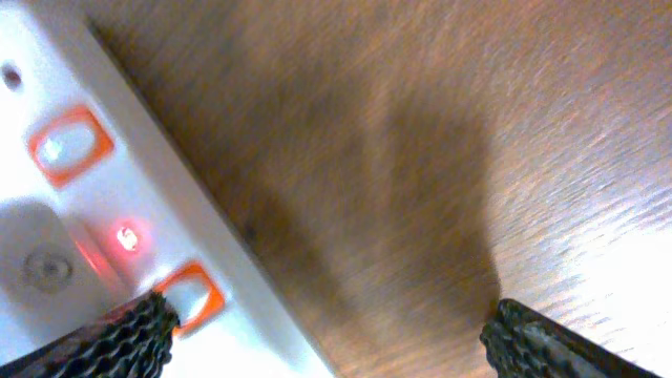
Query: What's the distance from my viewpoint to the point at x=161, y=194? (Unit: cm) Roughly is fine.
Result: 9 centimeters
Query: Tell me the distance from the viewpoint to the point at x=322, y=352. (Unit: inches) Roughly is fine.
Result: 5 inches
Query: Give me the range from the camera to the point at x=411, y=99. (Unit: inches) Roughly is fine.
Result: 4 inches
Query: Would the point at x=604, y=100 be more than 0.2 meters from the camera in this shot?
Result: nope
